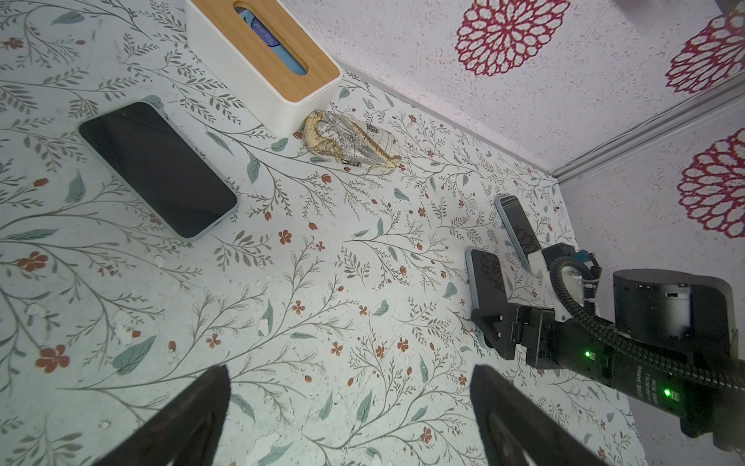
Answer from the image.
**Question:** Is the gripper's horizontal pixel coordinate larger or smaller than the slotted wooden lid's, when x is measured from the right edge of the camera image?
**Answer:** smaller

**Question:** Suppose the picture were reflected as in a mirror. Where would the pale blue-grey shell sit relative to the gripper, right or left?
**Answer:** right

